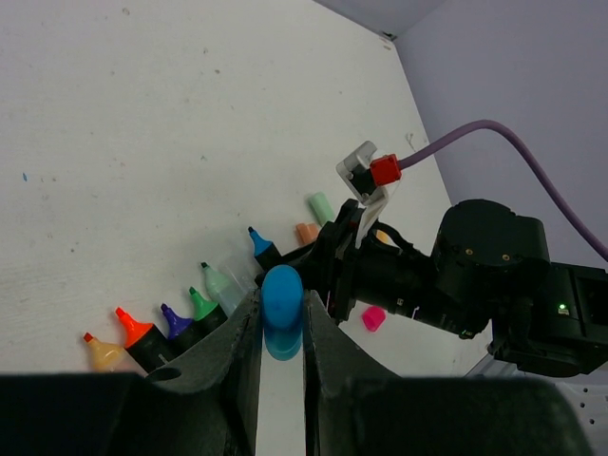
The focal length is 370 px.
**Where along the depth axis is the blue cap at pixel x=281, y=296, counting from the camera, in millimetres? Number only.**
133

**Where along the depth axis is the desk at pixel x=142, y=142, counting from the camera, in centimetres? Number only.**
34.7

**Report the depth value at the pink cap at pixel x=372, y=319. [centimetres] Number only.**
48.3

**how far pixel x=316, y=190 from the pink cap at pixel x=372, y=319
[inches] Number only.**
7.3

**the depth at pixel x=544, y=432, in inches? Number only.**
1.2

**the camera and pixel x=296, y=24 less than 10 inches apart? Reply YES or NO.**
NO

